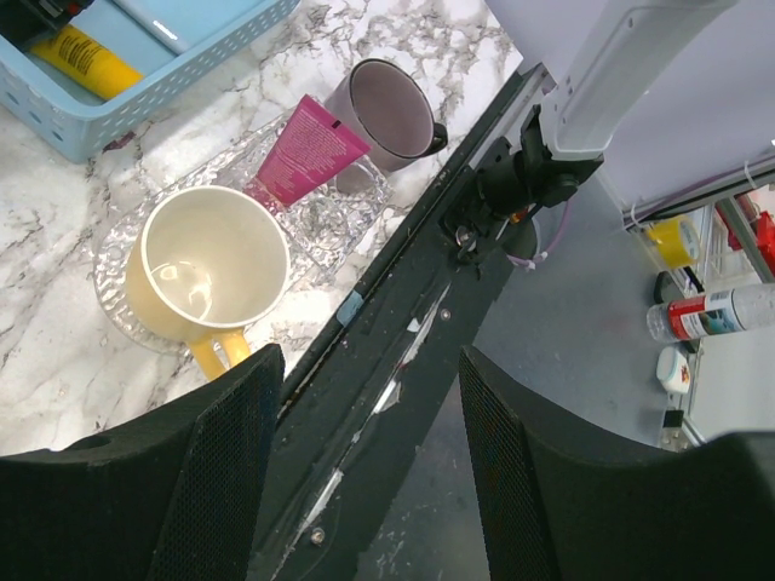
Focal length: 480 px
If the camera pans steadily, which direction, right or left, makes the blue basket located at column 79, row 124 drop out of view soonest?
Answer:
right
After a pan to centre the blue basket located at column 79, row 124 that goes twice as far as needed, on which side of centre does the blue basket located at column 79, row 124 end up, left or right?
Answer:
right
